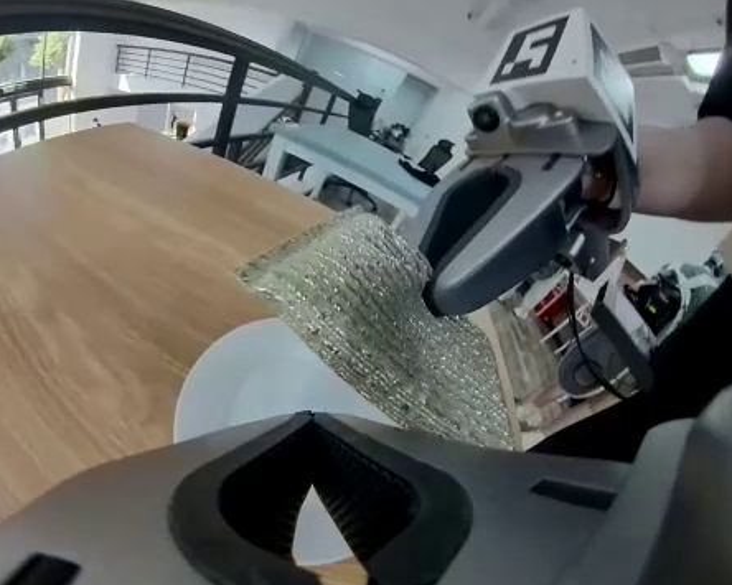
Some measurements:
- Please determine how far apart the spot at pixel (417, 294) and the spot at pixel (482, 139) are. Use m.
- 0.124 metres.
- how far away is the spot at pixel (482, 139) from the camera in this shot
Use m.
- 0.153 metres.
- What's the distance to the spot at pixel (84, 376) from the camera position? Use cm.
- 8.2 centimetres.
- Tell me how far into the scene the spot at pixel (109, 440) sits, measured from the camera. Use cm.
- 7.2 centimetres.
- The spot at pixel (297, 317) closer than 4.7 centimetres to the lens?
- No.
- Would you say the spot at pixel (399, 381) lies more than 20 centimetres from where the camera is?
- No.
